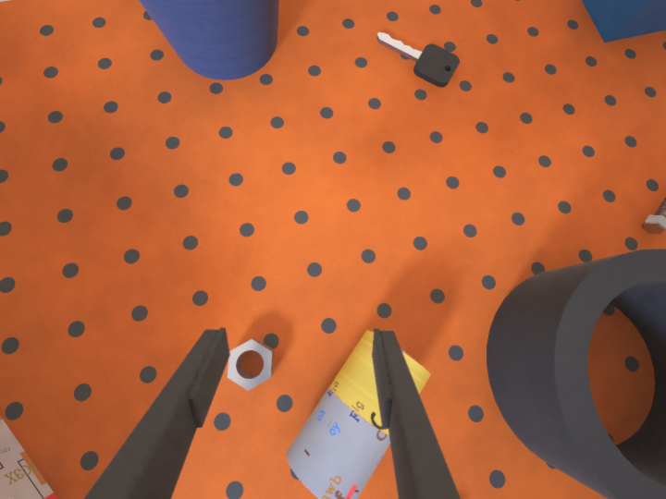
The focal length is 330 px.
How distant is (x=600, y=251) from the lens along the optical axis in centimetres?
18.2

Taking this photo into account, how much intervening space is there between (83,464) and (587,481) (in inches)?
8.10

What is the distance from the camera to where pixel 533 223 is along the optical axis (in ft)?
0.602

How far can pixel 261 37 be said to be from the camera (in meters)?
0.173

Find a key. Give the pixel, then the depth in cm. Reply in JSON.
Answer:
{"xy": [427, 61], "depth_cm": 19.9}

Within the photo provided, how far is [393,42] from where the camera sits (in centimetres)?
20.1

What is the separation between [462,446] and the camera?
6.13 inches

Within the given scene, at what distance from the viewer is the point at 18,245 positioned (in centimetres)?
16.4

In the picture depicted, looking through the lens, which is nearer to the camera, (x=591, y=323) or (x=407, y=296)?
(x=591, y=323)

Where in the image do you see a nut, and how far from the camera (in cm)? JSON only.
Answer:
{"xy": [238, 370], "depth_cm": 15.0}

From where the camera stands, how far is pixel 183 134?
0.599ft

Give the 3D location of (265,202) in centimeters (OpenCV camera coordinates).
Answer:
(-3.7, -2.5, 17.7)

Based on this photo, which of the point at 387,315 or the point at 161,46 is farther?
the point at 161,46

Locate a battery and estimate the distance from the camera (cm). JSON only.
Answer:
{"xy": [346, 429], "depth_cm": 12.5}

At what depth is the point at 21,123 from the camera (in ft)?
0.585

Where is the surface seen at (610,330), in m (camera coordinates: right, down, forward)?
(0.146, 0.043, 0.173)

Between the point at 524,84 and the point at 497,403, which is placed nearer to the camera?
the point at 497,403

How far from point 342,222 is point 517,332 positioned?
0.319 feet

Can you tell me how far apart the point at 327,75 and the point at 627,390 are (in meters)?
0.234

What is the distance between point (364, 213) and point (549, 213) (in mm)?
105
